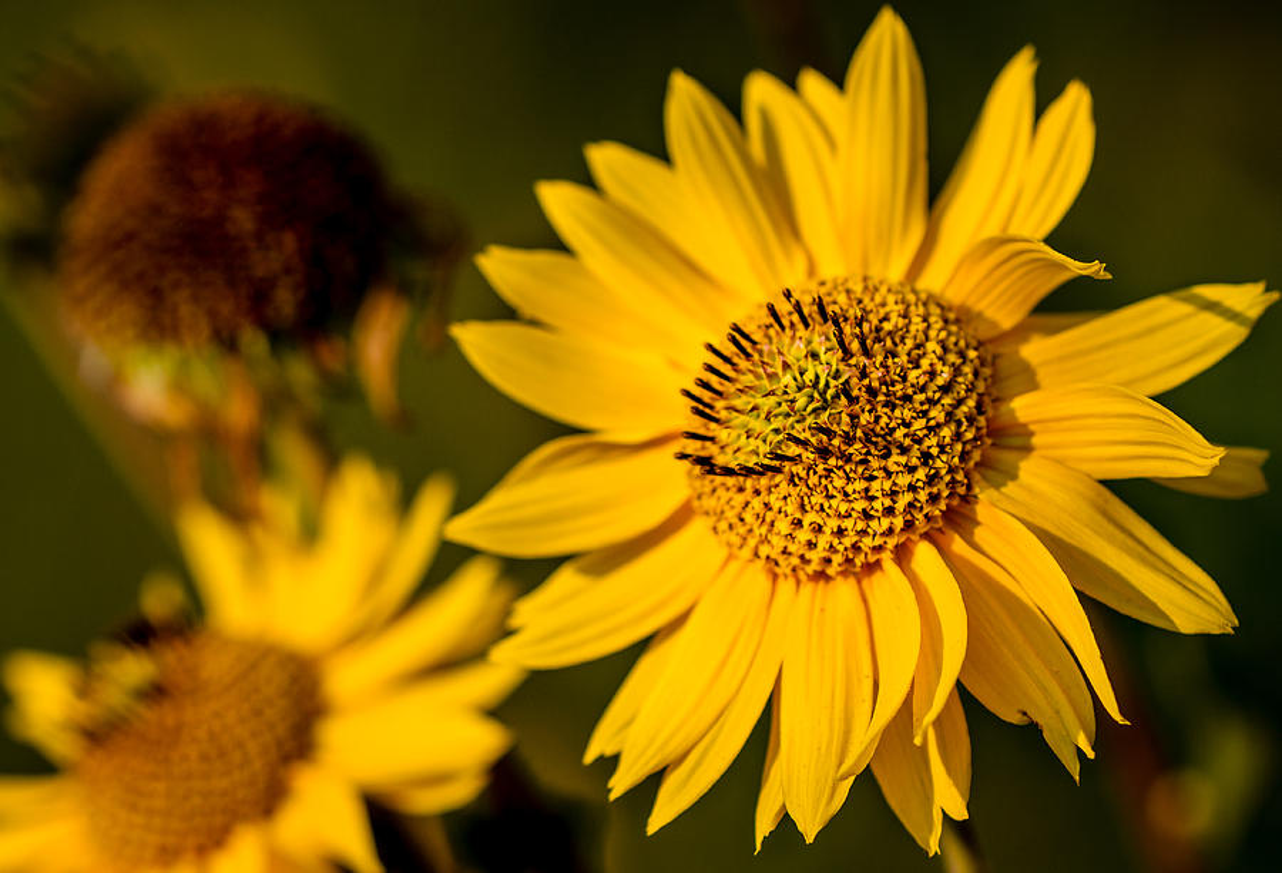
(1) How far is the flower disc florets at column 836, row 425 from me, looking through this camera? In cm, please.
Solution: Roughly 14.4 centimetres.
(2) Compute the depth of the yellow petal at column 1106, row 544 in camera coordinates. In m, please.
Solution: The camera is 0.135 metres from the yellow petal at column 1106, row 544.
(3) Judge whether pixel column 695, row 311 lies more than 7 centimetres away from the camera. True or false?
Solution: true
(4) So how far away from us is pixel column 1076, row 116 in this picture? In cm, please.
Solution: 14.3 centimetres or so.
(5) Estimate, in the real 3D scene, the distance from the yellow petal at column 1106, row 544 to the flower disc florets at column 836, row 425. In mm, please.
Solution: About 22 millimetres.
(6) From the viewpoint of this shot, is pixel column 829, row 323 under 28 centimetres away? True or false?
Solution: true
